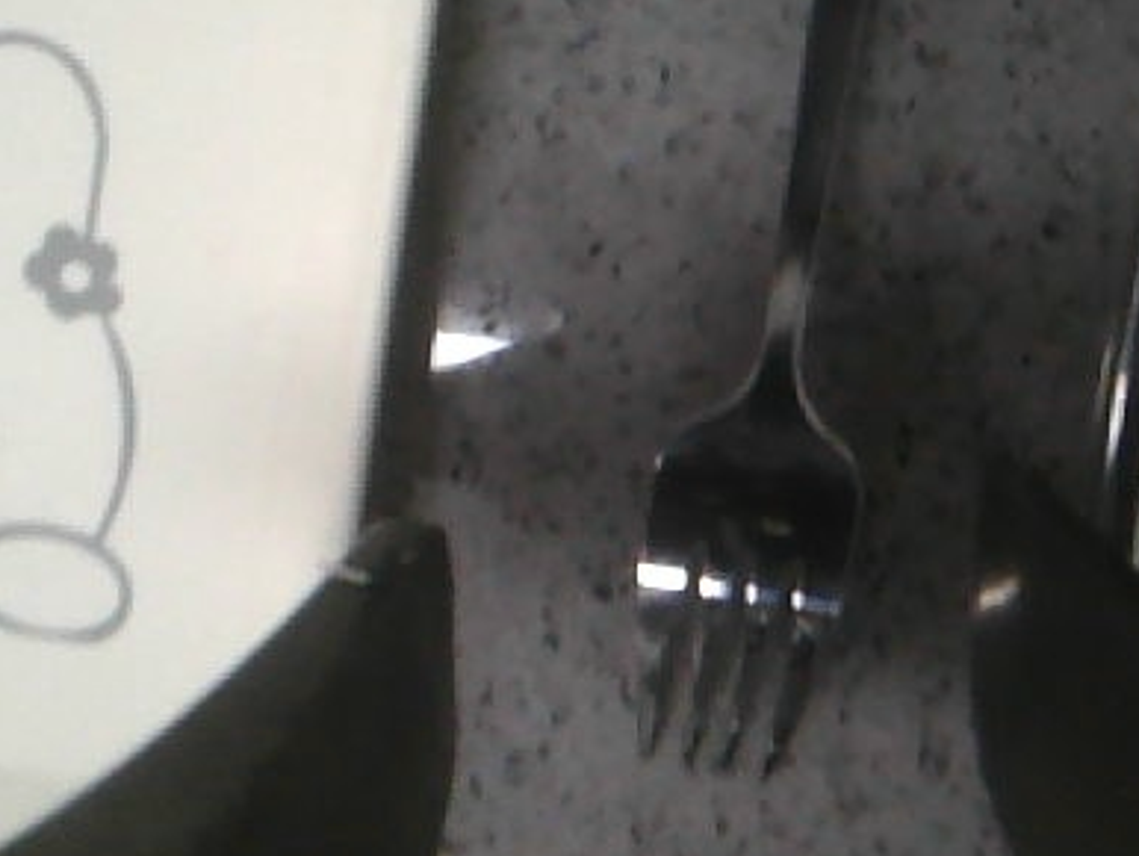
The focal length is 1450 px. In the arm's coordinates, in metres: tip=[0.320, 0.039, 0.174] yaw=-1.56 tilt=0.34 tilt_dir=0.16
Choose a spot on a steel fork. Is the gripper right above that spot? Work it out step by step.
Steel fork: at (750, 529)
Where the gripper would land: (752, 472)
Gap right in the image: about -0.001 m
Gap up in the image: about -0.007 m
Image right, in the arm's axes = (cos(yaw), sin(yaw)) = (cos(-1.56), sin(-1.56)) = (0.011, -1.000)
Image up, in the arm's axes = (-sin(yaw), cos(yaw)) = (1.000, 0.011)
Move = gap right * image right + gap up * image up = -0.001 * (0.011, -1.000) + (-0.007) * (1.000, 0.011) = (-0.007, 0.001) m
New position = tip + move = (0.320, 0.039) + (-0.007, 0.001) = (0.313, 0.040) m
Distance to move = sqrt((-0.007)^2 + 0.001^2) = 0.007 m
Lined up (within 0.02 m)? 0.007 < 0.02, so yes
